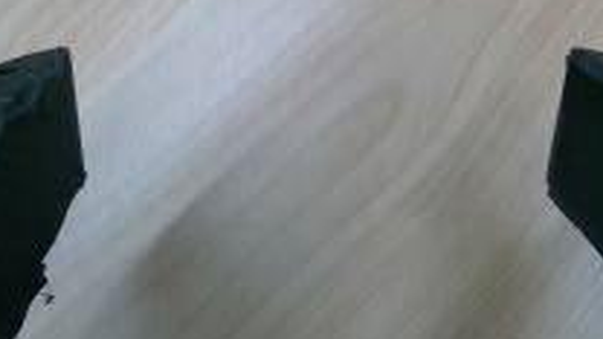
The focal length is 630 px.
Operator: Compute the norm of the vector from pixel x=224, y=253 to pixel x=392, y=265. (in mm) Format: JSON
Robot: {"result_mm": 31}
Operator: How much distance separates the camera from pixel x=198, y=276? (in mm) Format: JSON
Robot: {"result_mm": 116}
Operator: Please determine how far apart pixel x=198, y=276 and pixel x=134, y=70 are. (in mm) Format: JSON
Robot: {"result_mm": 46}
Operator: What's the straight distance from pixel x=201, y=244 over to pixel x=256, y=140? (in mm) Format: JSON
Robot: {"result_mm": 23}
Operator: distance camera pixel x=256, y=140
(in mm) Format: JSON
Robot: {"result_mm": 125}
Operator: Work out how far pixel x=134, y=70 is from the camera's viewpoint. (in mm) Format: JSON
Robot: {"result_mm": 131}
